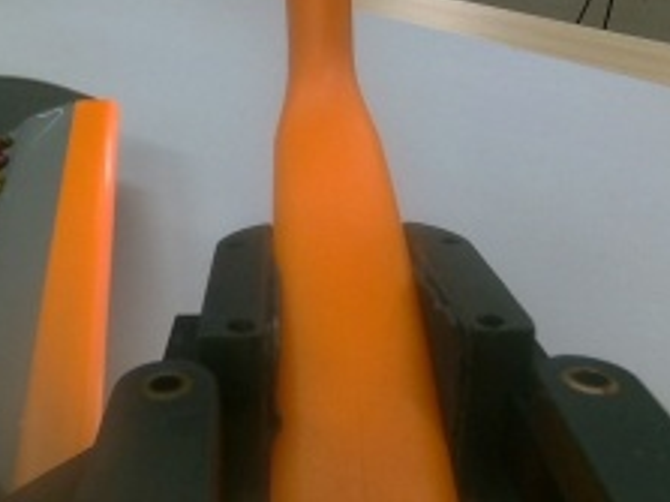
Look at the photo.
[INFO] range to the surface at <404, 296>: 0.10 m.
[INFO] 3D dist the surface at <425, 491> to the surface at <449, 88>: 0.28 m.
[INFO] the surface at <425, 491> camera distance: 0.07 m.
[INFO] the surface at <383, 299> distance to camera: 0.09 m.
[INFO] sensor-to-surface at <449, 88> distance: 0.33 m.
